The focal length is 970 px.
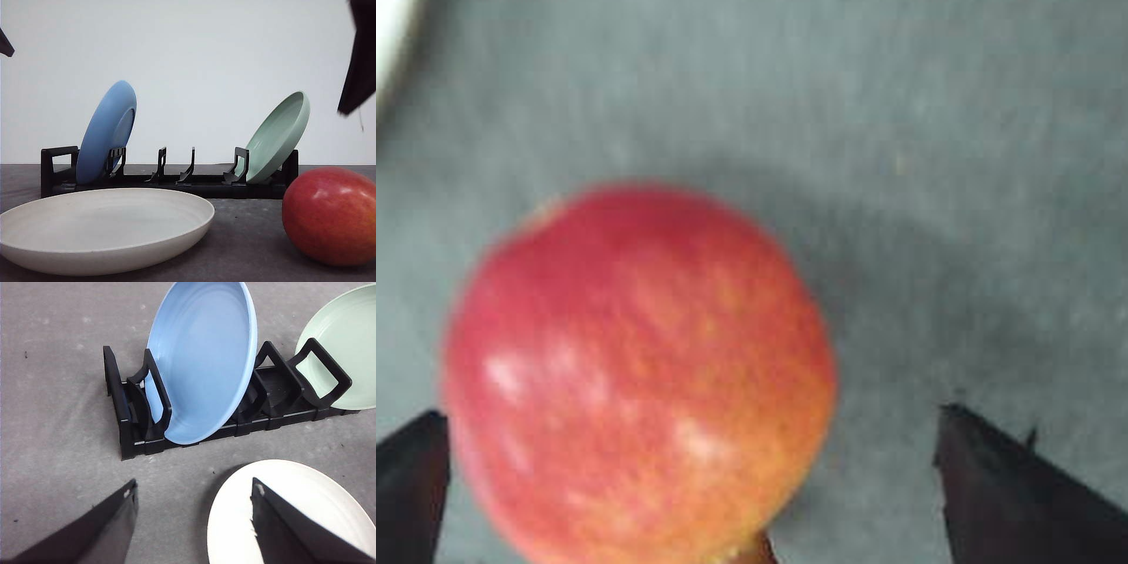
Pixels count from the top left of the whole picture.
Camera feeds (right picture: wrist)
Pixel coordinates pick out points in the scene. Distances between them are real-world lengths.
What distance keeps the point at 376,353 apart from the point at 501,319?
9.7 cm

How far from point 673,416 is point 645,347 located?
12mm

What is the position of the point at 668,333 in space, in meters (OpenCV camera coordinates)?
(-0.014, 0.009, 0.166)

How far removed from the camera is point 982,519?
11.2 cm

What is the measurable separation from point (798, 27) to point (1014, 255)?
3.01 inches

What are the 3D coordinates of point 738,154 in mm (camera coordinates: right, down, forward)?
(-3, -32, 241)

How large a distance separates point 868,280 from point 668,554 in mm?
87

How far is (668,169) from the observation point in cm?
24.4

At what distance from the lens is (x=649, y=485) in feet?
0.542

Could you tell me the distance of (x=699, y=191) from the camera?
9.52 inches

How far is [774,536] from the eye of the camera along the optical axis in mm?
230

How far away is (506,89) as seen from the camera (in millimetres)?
255

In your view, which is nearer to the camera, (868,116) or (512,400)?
(512,400)

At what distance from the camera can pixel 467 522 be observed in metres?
0.243

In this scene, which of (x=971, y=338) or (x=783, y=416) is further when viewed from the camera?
(x=971, y=338)

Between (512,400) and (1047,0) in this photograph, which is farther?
(1047,0)

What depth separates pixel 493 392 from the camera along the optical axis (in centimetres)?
17.0
